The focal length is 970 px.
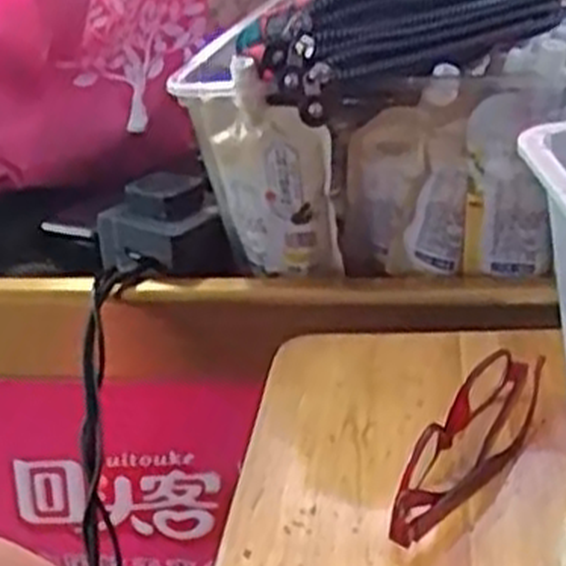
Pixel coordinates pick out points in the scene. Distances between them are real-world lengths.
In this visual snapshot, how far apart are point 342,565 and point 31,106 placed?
1.731 ft

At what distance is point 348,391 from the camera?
1.598 feet

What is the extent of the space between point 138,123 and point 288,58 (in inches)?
12.00

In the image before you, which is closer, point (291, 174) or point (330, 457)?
point (330, 457)

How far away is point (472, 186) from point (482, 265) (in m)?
0.05

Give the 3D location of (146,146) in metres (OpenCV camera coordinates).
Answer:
(-0.109, -0.109, 0.792)

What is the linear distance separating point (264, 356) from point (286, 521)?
0.21m

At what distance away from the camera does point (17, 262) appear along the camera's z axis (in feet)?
2.24

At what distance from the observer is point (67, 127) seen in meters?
0.79

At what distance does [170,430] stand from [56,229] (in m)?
0.17

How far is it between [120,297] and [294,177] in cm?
13.9

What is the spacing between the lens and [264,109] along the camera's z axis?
1.851 feet

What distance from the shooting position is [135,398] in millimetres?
676

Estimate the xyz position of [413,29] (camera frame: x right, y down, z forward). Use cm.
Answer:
(7.3, -14.0, 54.0)

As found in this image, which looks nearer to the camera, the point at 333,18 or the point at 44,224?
the point at 333,18

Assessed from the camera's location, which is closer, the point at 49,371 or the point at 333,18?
the point at 333,18

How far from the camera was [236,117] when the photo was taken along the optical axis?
1.909 feet

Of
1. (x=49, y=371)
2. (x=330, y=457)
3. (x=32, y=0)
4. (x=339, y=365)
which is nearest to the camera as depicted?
(x=330, y=457)

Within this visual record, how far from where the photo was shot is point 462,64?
1.738 ft

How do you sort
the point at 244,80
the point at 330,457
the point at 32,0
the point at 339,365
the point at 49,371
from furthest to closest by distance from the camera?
the point at 32,0 → the point at 49,371 → the point at 244,80 → the point at 339,365 → the point at 330,457

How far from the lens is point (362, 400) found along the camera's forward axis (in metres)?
0.48

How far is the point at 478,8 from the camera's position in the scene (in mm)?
552

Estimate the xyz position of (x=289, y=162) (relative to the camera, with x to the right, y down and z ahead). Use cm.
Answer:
(0.4, -7.2, 58.3)
